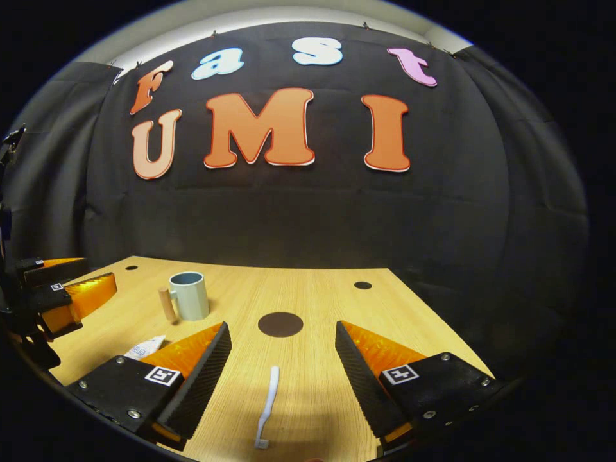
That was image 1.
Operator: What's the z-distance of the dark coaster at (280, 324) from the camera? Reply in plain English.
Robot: Depth: 34.1 centimetres.
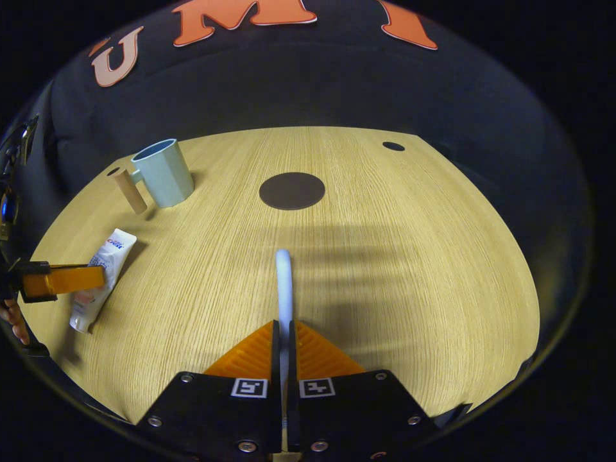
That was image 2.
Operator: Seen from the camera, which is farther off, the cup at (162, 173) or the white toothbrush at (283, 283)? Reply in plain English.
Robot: The cup is more distant.
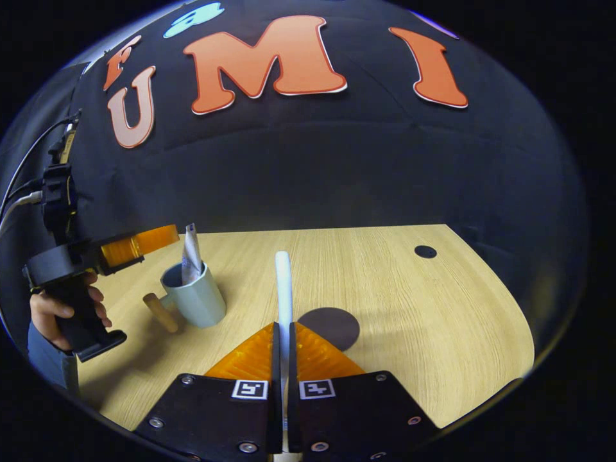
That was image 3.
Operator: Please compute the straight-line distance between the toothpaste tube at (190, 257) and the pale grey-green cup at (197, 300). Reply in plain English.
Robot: About 5.9 centimetres apart.
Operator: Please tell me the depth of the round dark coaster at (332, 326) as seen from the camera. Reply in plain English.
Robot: Depth: 22.9 centimetres.
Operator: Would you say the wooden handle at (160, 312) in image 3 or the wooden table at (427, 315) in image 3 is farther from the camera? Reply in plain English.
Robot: It's the wooden table.
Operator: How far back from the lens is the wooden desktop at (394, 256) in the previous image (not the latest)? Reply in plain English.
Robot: Maybe 18.9 centimetres.
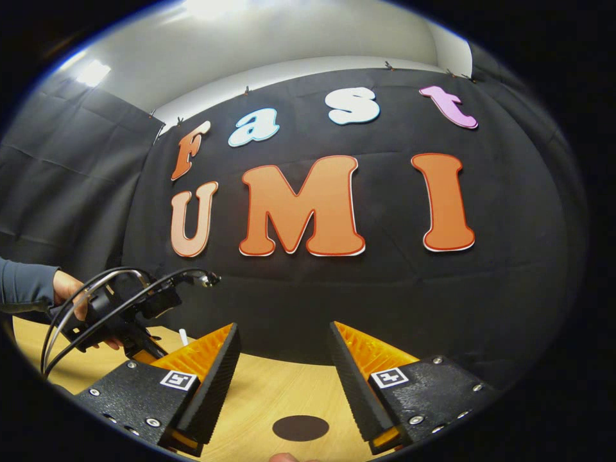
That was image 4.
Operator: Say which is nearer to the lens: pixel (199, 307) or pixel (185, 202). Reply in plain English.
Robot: Going with pixel (199, 307).
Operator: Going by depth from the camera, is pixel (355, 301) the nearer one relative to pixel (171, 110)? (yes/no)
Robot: yes
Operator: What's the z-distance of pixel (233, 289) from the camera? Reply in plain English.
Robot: That's 56.9 centimetres.
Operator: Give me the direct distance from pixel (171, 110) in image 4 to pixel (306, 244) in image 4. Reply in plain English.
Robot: Roughly 213.3 centimetres.
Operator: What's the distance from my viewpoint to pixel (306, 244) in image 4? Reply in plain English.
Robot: About 51.2 centimetres from the camera.
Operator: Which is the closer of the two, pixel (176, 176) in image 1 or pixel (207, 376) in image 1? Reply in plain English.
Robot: Pixel (207, 376) in image 1.
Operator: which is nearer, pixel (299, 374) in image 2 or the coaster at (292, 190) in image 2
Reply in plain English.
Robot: Pixel (299, 374) in image 2.
